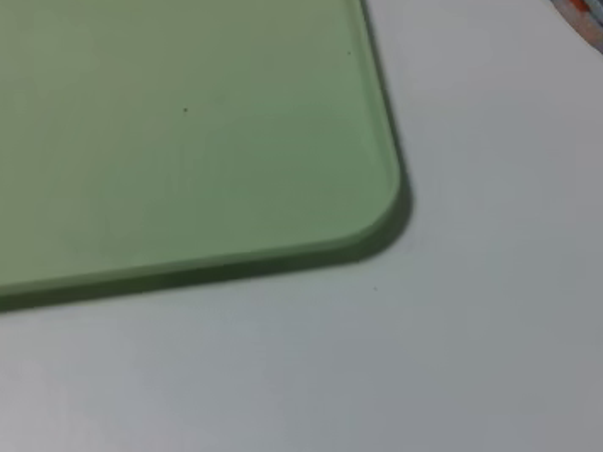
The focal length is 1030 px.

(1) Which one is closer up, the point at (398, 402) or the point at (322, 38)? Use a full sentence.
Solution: Weighing the point at (398, 402) against the point at (322, 38) for camera distance, the nearer is the point at (398, 402).
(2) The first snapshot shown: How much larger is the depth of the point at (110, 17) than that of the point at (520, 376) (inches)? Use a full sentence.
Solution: The distance from the camera to the point at (110, 17) exceeds that to the point at (520, 376) by 4.4 in.
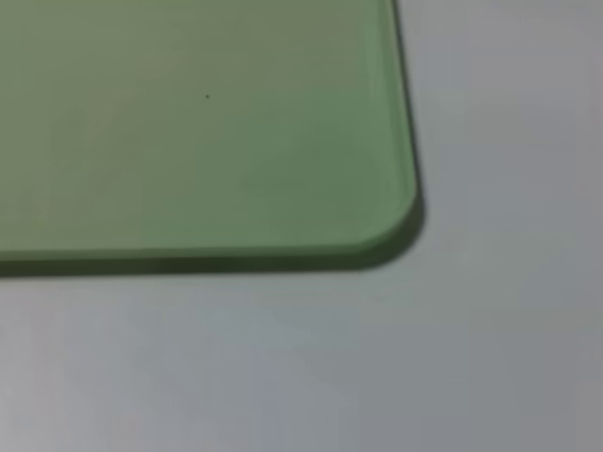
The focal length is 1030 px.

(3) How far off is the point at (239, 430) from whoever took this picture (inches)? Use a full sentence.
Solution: From the lens, the point at (239, 430) is about 14.9 in away.
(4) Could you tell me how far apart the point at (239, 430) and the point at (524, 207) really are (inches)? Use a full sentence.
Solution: A string stretched from the point at (239, 430) to the point at (524, 207) would measure 6.2 in.
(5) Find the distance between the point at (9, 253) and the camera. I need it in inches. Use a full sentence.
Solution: The point at (9, 253) has a depth from the camera of 16.1 in.
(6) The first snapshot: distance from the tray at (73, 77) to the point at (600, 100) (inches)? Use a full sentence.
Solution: As the crow flies, the tray at (73, 77) to the point at (600, 100) is 9.4 in.
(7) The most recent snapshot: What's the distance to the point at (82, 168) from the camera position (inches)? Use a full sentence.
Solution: From where the picture was taken, the point at (82, 168) is about 17.3 in away.
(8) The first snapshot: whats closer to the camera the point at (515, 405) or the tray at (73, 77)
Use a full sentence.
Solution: From the camera's viewpoint, the closer of the point at (515, 405) and the tray at (73, 77) is the point at (515, 405).
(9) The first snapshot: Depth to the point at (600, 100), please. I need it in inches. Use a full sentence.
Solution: The point at (600, 100) appears at a camera distance of 18.2 in.
